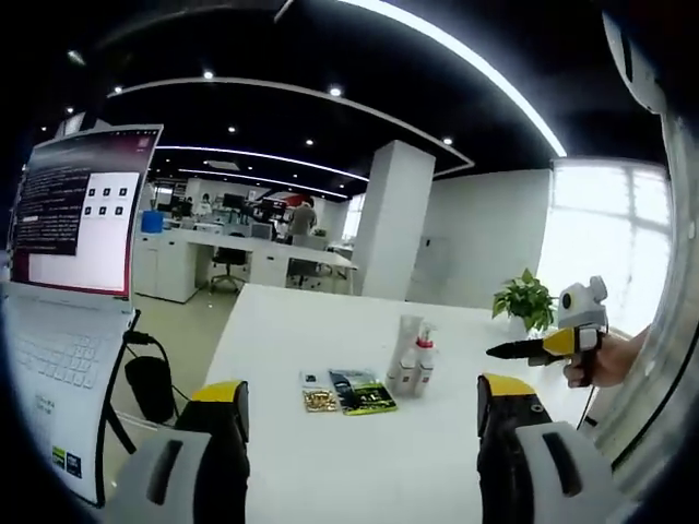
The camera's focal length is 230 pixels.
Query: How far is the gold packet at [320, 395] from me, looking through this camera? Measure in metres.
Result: ~0.420 metres
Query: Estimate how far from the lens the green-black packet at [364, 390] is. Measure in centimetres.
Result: ~46.3 centimetres
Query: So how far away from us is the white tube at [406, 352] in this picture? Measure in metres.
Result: ~0.463 metres
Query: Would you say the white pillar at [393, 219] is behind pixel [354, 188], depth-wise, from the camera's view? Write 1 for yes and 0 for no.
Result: 0
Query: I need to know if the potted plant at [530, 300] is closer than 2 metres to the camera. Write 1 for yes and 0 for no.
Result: 1
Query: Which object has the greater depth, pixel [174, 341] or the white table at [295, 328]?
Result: pixel [174, 341]
